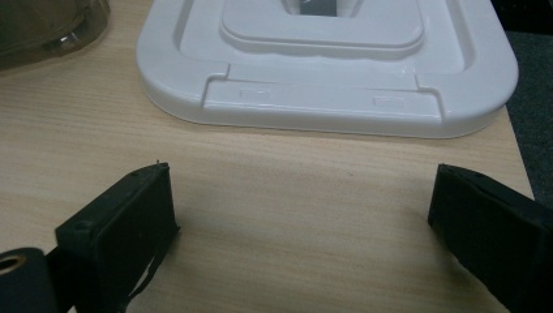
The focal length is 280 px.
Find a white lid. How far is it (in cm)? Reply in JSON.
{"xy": [326, 64], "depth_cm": 12.5}
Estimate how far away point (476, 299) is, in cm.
8.4
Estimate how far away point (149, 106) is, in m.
0.122
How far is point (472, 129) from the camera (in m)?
0.111
